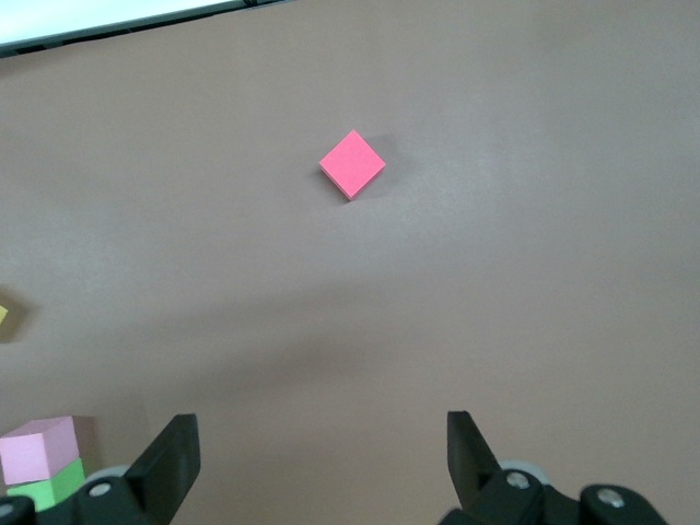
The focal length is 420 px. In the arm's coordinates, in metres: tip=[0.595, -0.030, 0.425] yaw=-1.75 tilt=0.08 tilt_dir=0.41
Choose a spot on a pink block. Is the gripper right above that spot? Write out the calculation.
Pink block: pixel (351, 164)
Where the gripper would land: (355, 290)
Offset right in the picture ≈ -0.001 m
Offset up in the picture ≈ 0.163 m
Picture right, in the arm's axes = (cos(yaw), sin(yaw)) = (cos(-1.75), sin(-1.75)) = (-0.178, -0.984)
Picture up, in the arm's axes = (-sin(yaw), cos(yaw)) = (0.984, -0.178)
Move = offset right × picture right + offset up × picture up = -0.001 × (-0.178, -0.984) + 0.163 × (0.984, -0.178) = (0.161, -0.028) m
Goal = tip + move = (0.595, -0.030) + (0.161, -0.028) = (0.756, -0.058) m
Distance to move = √(0.161² + (-0.028)²) = 0.163 m
Lined up (within 0.02 m)? 0.163 ≥ 0.02, so no
